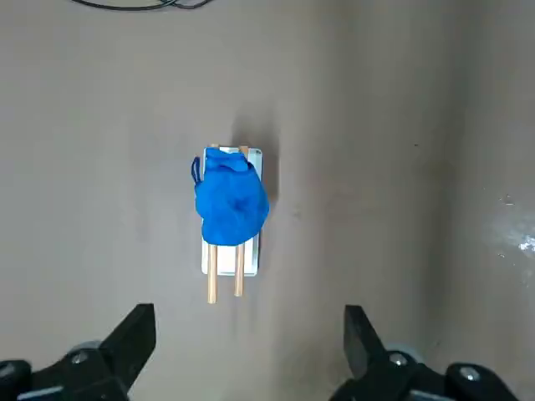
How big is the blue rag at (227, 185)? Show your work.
Real size ≈ 13.6 cm
Edges: (219, 149), (241, 243)
Size in the image = √((241 - 219)² + (243 - 149)²) = 97 px
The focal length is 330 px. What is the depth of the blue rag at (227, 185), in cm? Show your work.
Distance from the camera = focal length · real size / size in the image = 330 · 13.6 / 97 = 46.3 cm
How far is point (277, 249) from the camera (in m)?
0.623
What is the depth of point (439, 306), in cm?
64.0
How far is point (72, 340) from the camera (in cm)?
64.2
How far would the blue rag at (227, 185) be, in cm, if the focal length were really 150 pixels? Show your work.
Distance from the camera = focal length · real size / size in the image = 150 · 13.6 / 97 = 21.0 cm
